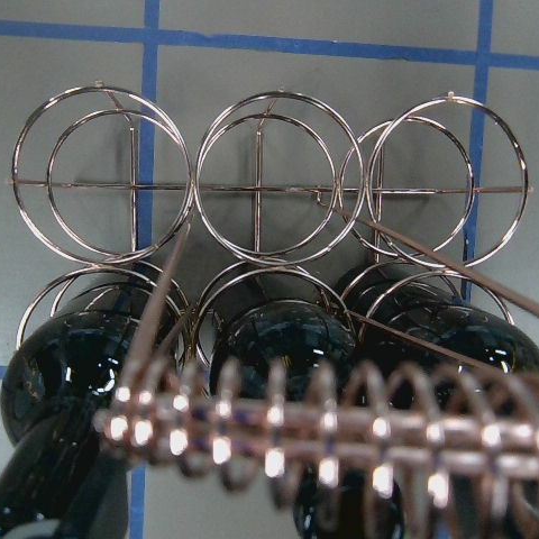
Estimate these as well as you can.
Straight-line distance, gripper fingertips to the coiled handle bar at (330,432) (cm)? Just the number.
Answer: 3.7
